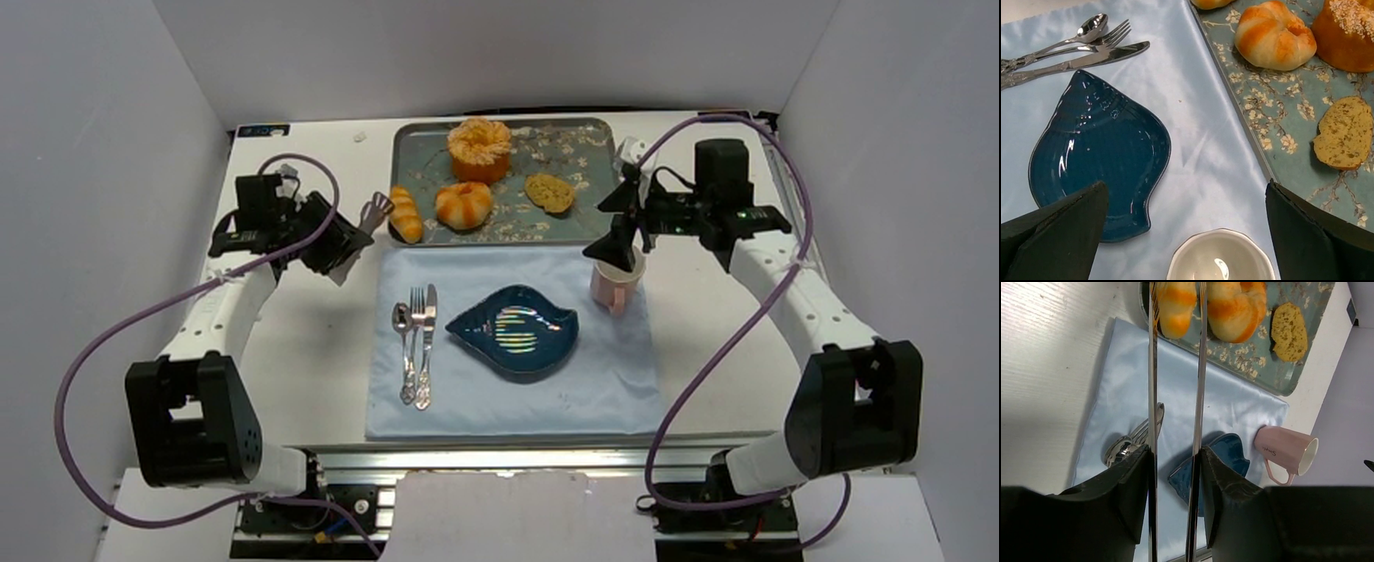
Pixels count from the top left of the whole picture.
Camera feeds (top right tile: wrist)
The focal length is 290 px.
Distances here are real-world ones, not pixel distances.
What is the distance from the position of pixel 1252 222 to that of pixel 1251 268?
0.268 ft

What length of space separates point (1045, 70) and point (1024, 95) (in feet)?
0.15

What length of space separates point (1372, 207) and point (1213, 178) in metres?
0.20

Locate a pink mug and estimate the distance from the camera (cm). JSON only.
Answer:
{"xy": [1221, 279], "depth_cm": 30.4}

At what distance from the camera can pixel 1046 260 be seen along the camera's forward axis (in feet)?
0.29

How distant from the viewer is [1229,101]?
388 mm

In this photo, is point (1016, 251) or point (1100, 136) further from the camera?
point (1100, 136)

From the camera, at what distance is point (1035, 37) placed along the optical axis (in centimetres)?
43.1

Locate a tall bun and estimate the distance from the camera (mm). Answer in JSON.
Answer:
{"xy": [1367, 21], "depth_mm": 339}

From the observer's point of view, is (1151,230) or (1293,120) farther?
(1293,120)

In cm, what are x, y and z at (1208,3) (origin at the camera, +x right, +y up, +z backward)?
(3.0, 19.2, -42.2)

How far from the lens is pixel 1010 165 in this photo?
36.3cm

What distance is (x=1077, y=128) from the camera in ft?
1.18

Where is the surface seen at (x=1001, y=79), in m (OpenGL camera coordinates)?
(-0.251, 0.081, -0.407)

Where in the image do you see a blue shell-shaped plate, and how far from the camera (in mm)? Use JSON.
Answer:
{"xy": [1098, 152], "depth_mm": 353}

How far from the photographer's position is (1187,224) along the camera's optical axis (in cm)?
33.5

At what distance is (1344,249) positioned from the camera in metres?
0.07

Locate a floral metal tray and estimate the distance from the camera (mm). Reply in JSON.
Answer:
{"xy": [1288, 115], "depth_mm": 382}

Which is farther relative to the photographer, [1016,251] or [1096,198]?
[1096,198]

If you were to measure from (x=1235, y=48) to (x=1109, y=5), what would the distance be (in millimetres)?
198

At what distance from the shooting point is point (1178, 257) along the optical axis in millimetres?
222
